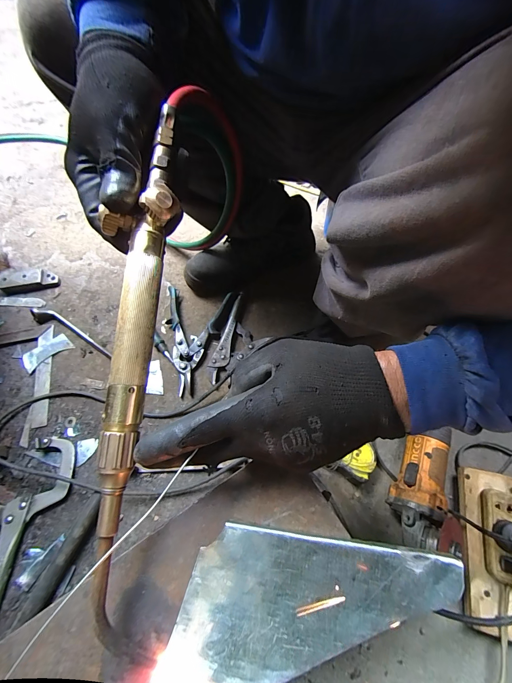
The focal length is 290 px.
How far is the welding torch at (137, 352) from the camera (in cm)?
20.4
